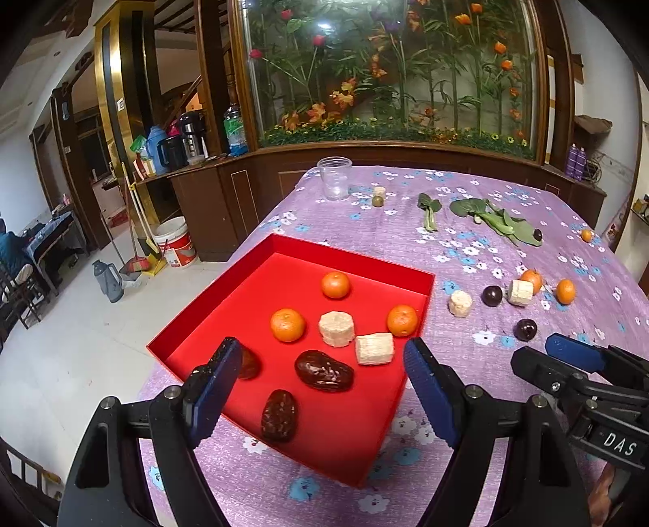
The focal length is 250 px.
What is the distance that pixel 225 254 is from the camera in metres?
1.698

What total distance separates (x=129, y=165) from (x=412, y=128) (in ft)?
6.648

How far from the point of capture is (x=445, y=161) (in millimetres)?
1165

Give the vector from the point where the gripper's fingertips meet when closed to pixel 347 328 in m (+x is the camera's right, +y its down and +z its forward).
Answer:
(0.023, 0.018, 0.100)

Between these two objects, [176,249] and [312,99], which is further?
[176,249]

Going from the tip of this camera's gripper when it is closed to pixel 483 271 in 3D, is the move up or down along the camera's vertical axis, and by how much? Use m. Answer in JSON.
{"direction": "up", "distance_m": 0.037}

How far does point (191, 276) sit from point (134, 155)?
1068 mm

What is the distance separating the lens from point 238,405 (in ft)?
0.632

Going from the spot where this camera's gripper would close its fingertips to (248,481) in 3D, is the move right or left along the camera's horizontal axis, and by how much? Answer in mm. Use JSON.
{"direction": "left", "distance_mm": 59}

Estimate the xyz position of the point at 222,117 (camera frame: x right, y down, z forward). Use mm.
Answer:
(-644, -993, 1276)

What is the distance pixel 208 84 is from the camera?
3.551ft

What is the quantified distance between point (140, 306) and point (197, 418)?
1.910m

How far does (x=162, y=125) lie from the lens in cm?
147.3

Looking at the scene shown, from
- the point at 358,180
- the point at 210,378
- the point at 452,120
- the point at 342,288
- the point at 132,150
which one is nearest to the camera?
the point at 210,378

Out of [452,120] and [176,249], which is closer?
[452,120]

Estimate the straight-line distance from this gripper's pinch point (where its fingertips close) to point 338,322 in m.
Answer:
0.108

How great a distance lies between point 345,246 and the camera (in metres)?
0.387

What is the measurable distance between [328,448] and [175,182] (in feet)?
5.689

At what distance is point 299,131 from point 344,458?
149.5 cm

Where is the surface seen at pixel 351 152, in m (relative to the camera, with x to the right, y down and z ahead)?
(0.154, -0.665, 1.256)

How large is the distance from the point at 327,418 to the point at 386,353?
3.03 inches

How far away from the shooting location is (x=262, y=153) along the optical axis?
52.92 inches

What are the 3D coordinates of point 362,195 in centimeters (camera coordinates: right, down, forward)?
(9.0, -17.9, 55.2)

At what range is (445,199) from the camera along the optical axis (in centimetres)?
50.9

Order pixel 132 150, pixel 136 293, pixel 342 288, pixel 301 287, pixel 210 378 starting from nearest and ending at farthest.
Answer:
pixel 210 378
pixel 342 288
pixel 301 287
pixel 132 150
pixel 136 293

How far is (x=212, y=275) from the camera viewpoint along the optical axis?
64.57 inches
